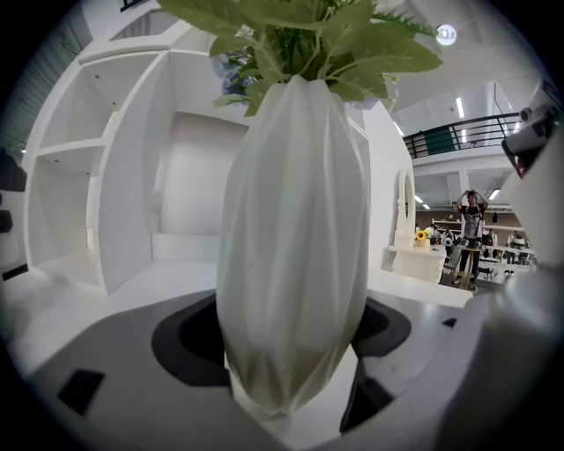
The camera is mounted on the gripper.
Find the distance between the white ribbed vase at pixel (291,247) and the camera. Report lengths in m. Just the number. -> 0.070
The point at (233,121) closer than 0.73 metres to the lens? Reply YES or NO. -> YES
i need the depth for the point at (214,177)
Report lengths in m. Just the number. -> 0.423
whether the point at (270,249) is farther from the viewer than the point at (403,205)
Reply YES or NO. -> NO
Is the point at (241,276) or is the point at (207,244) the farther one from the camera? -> point at (207,244)
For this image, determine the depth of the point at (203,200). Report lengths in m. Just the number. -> 0.411
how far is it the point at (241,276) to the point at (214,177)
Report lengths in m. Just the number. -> 0.455
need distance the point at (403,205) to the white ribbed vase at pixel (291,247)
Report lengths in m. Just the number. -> 1.454
